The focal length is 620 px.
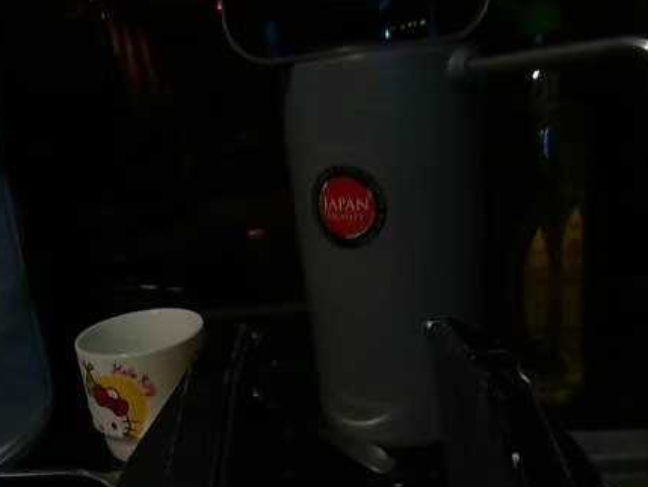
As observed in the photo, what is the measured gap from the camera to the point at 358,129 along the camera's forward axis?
1.110 feet

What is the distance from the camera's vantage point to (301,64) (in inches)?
13.54

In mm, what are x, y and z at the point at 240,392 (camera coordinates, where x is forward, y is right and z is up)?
(84, -11, -20)

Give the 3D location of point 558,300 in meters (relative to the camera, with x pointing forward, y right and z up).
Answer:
(0.416, 0.156, -0.038)

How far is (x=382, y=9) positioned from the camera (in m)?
0.338

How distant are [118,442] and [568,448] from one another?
369 millimetres

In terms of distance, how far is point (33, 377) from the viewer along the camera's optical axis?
1.455 feet

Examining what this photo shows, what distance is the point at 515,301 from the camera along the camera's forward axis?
1.387 ft

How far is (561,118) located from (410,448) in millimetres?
225

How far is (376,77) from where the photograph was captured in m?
0.330

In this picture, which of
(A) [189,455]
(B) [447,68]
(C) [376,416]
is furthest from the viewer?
(C) [376,416]

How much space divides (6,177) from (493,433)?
1.452 feet

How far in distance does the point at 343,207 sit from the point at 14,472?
0.260 m

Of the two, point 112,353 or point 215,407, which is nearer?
point 215,407

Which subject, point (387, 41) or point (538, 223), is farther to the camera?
point (538, 223)

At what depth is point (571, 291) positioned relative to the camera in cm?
41.5

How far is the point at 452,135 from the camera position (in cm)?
34.3

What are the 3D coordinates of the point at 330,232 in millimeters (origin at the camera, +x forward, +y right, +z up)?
(360, 4, 7)

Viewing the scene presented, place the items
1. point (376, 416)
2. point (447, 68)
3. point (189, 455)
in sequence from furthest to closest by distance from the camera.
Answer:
point (376, 416) → point (447, 68) → point (189, 455)

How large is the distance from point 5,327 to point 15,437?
7.6cm

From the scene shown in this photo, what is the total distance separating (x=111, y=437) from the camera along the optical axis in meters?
0.392

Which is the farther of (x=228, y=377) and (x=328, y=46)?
(x=328, y=46)
